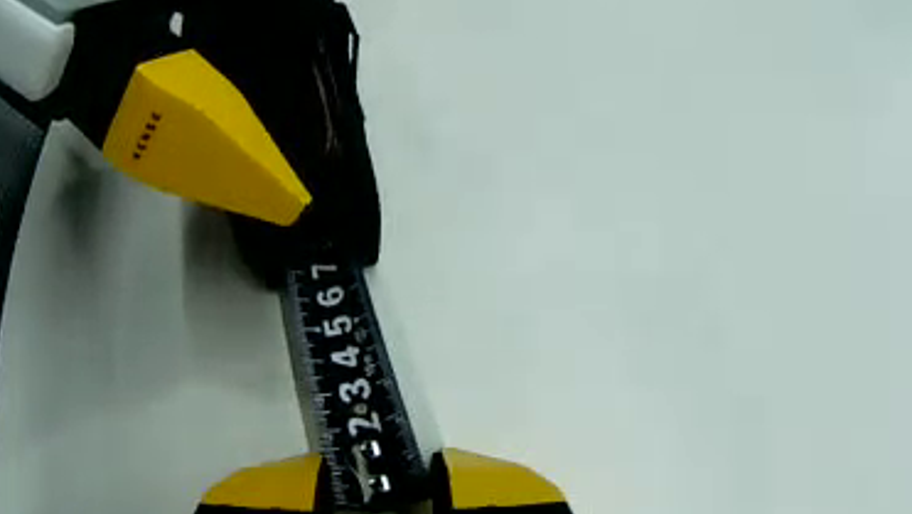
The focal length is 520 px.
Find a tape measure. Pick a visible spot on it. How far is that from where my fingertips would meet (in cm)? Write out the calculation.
Where the fingertips would meet: pixel (403, 448), depth ≈ 12.5 cm
Tape measure: pixel (355, 411), depth ≈ 12.1 cm
Forward = object depth − fingertip depth = 12.1 − 12.5 = -0.4 cm
Right of the fingertips ≈ -1.2 cm
Down from the fingertips ≈ -1.2 cm
Straight-line distance = √(forward² + right² + down²) = √((-0.4)² + (-1.2)² + (-1.2)²) = 1.7 cm
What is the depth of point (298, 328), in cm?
13.9
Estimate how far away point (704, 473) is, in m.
0.111
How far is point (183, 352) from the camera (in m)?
0.152
